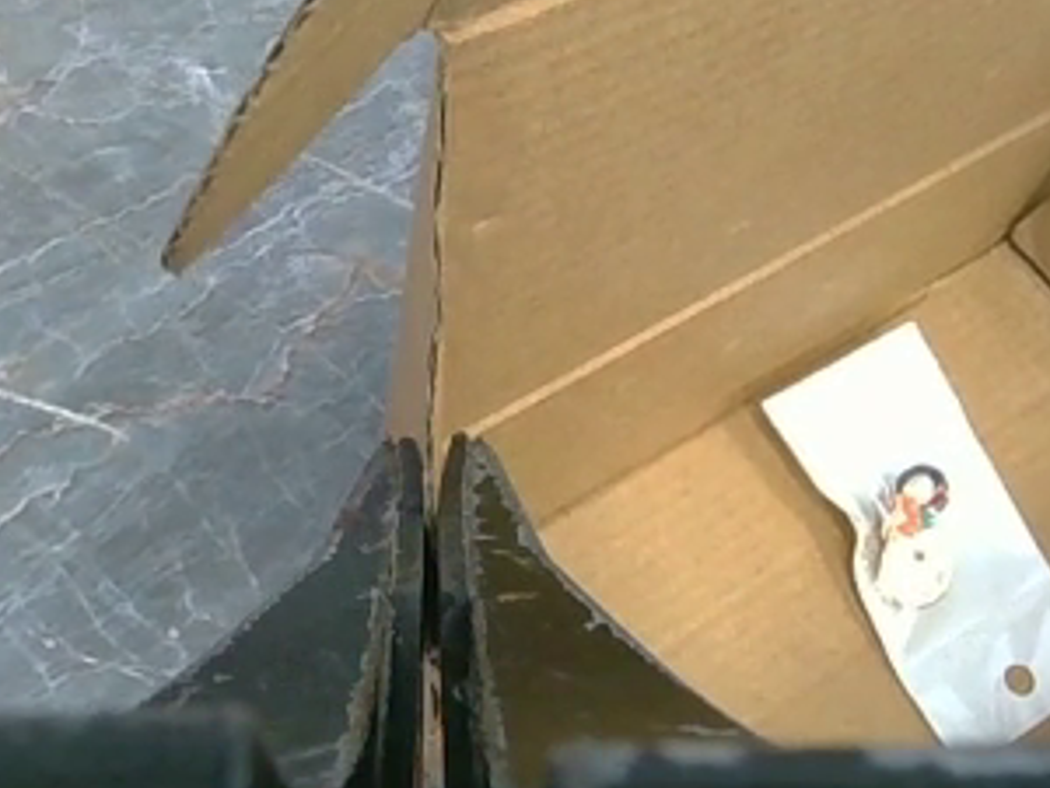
Input: If the arm reached for the image centre instead of the white card at pixel [981, 632], which way would it be off from the white card at pixel [981, 632], left or right?
Output: Left
Input: If the white card at pixel [981, 632] were pushed to the left in the image, would it end up nearer the photo's centre?
Output: Yes
